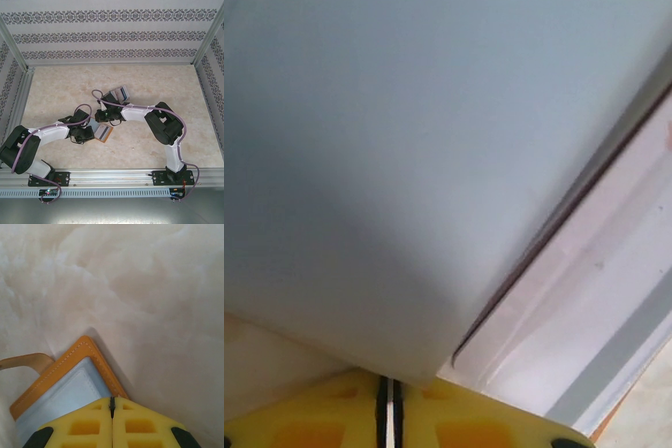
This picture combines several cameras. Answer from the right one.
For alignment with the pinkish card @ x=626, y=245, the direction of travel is right.
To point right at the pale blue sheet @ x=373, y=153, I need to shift 0 centimetres to the left and 5 centimetres up.
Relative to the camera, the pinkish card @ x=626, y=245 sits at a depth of 10 centimetres.
